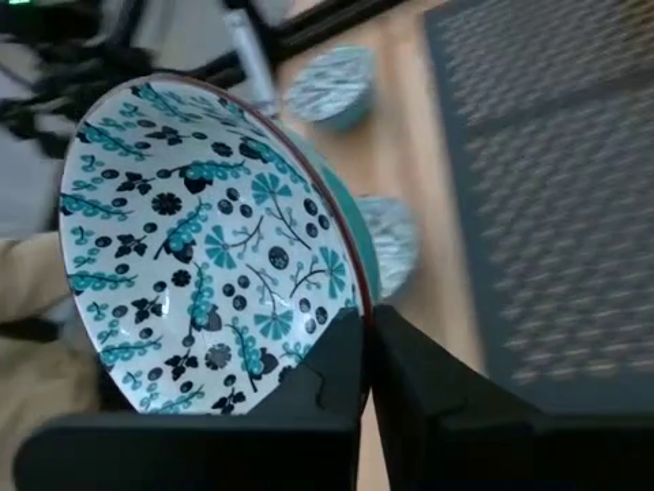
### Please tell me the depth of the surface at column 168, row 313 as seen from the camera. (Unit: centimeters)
The surface at column 168, row 313 sits about 17.4cm away.

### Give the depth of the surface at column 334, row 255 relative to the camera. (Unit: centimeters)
The surface at column 334, row 255 sits about 13.9cm away.

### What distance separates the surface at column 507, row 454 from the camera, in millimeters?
It's roughly 42mm from the lens.

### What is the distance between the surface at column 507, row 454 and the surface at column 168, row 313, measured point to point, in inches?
The distance is about 6.1in.

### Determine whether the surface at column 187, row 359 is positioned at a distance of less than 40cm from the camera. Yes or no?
yes

